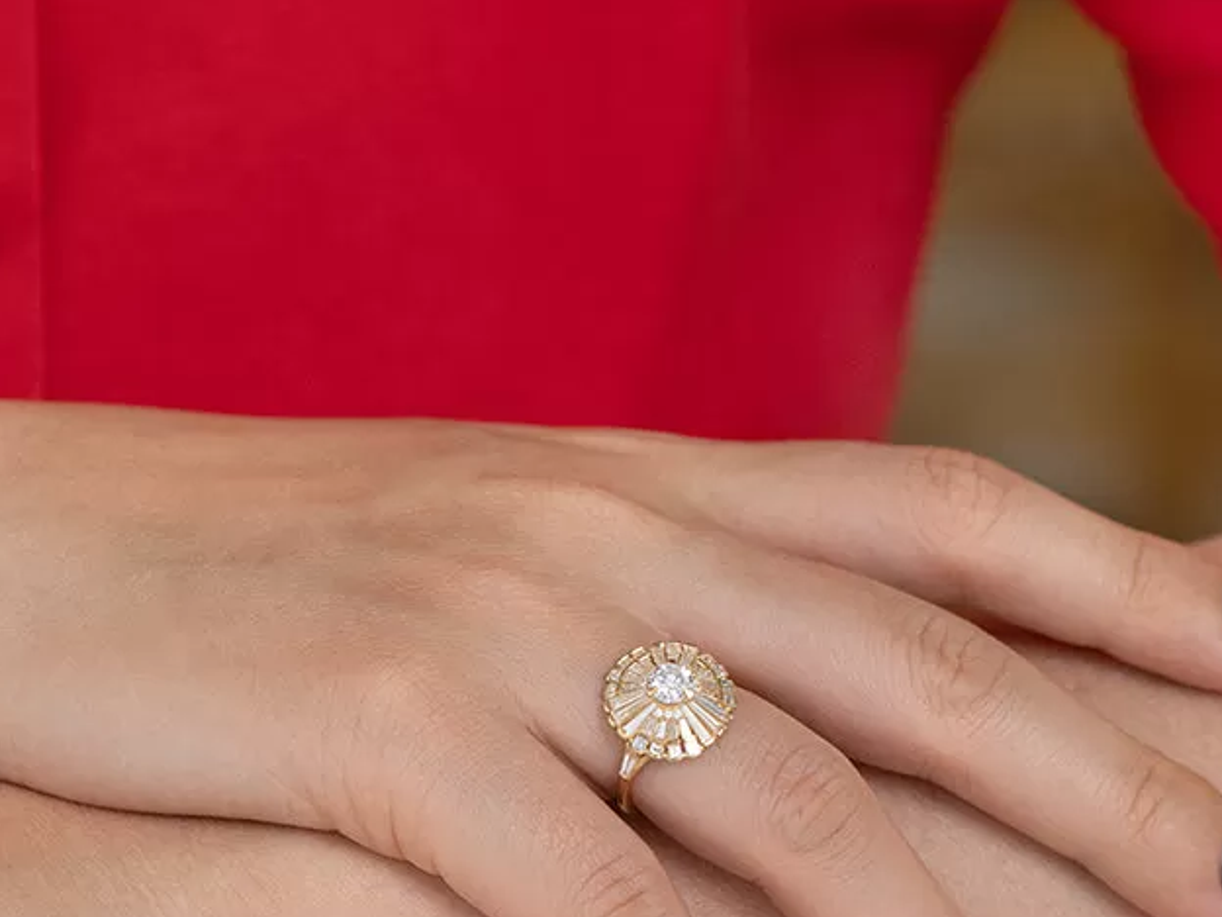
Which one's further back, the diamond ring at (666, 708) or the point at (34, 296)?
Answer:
point at (34, 296)
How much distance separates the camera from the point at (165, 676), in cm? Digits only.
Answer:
53.6
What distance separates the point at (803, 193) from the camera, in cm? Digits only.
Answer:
72.3
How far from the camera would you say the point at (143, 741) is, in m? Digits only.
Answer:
0.535
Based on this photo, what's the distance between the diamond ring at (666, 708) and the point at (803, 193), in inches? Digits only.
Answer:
7.9
